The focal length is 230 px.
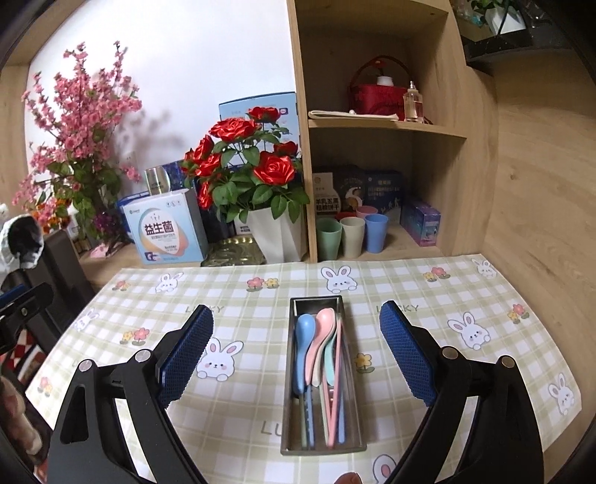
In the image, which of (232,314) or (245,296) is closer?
(232,314)

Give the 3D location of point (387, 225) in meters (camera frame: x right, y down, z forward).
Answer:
(0.264, -0.061, 0.616)

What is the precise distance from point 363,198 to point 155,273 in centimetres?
70.3

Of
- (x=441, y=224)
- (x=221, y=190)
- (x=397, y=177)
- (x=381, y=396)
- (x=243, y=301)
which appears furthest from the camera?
(x=397, y=177)

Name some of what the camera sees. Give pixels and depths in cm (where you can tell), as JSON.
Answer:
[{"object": "pink spoon", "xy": [324, 328], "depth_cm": 37.6}, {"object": "pink blossom plant", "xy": [78, 148]}, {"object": "checked bunny mat", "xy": [245, 401], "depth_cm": 27.8}, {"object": "red rose pot", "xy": [275, 238], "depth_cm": 58.0}, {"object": "gold dish", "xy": [231, 253], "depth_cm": 74.5}, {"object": "narrow steel utensil tray", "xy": [287, 394], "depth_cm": 26.7}]

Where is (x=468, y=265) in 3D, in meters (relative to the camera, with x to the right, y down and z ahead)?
(0.488, 0.051, 0.507)

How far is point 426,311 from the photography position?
398mm

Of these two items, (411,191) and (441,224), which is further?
(411,191)

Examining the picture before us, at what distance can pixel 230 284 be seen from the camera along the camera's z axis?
54.7 centimetres

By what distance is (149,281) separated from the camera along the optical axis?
0.584 meters

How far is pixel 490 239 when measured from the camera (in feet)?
1.644

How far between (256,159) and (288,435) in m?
0.455

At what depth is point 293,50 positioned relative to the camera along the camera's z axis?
1.167 ft

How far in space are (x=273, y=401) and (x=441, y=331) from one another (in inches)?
12.50

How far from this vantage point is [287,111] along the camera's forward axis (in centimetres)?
66.3

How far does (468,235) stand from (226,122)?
697mm

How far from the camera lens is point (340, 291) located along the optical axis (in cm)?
49.1

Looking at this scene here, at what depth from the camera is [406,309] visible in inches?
16.19
